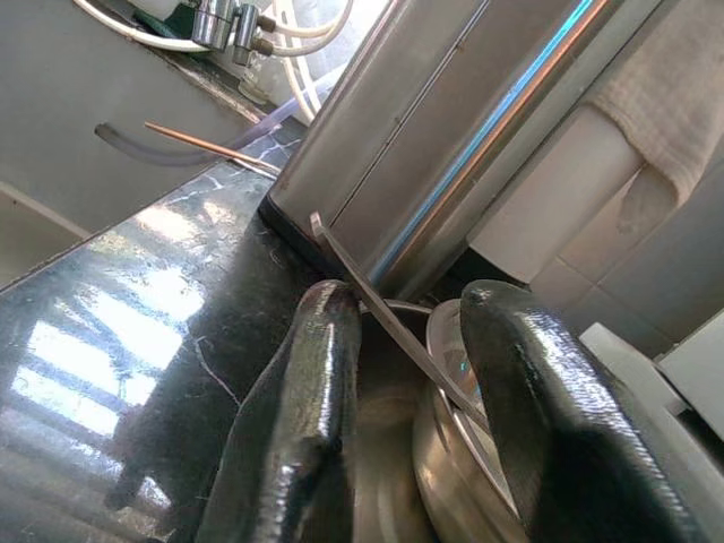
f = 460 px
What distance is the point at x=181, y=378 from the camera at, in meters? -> 0.145
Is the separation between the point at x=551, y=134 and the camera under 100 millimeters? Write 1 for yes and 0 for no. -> 0
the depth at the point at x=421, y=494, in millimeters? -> 159
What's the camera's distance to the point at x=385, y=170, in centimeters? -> 23.6
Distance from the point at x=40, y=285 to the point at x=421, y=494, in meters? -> 0.145
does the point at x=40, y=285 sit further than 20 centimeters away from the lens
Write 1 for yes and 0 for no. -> 0
